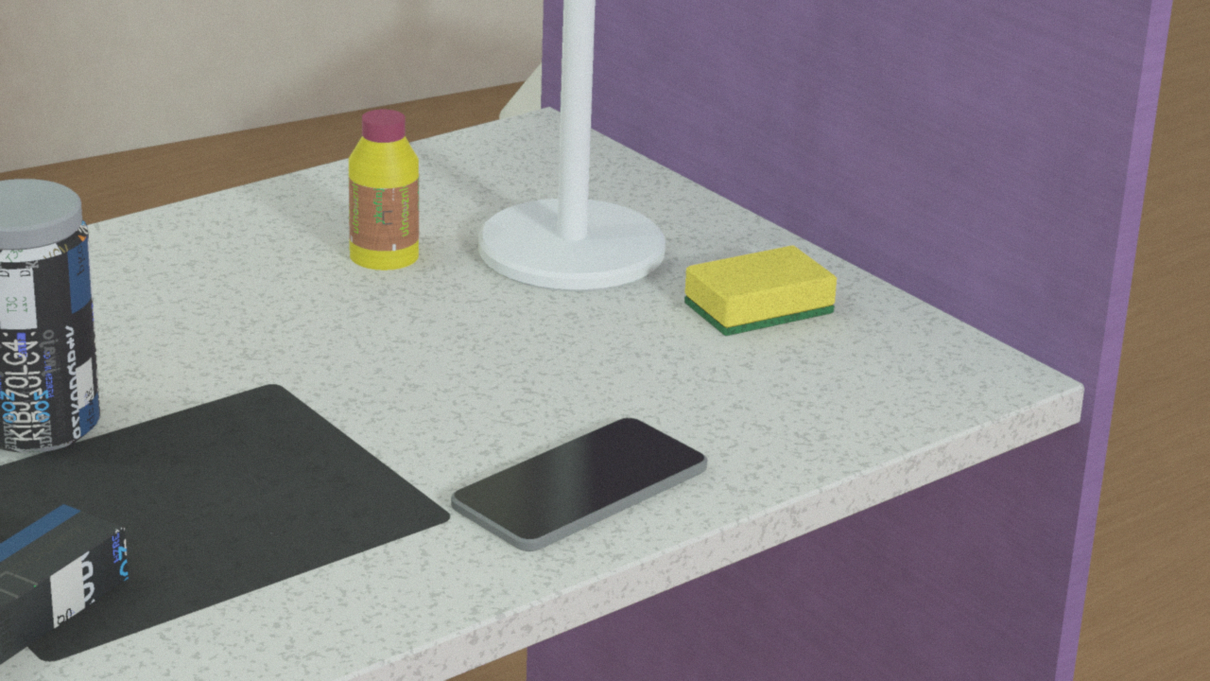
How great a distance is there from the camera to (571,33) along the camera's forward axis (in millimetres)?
1705

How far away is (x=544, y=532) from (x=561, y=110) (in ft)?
1.34

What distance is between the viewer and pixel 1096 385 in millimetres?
1627

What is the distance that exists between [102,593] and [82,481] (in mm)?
128

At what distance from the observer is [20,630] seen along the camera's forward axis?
131.3cm

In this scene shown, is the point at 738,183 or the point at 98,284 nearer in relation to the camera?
the point at 98,284

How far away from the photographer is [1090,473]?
166.1 centimetres

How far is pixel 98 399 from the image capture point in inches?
60.30

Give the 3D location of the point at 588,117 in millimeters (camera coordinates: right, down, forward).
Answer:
(-12, -156, 1737)

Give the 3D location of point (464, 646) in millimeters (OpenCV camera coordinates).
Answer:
(-77, 168, 1358)

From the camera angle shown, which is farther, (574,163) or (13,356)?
(574,163)

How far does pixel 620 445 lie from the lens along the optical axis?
5.005ft

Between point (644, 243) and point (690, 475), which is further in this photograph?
point (644, 243)

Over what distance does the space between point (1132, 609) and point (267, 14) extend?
1807mm

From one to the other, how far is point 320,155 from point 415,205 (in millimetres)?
2240

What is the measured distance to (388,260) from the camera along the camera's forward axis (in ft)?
5.74

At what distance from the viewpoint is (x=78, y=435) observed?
1.51 metres
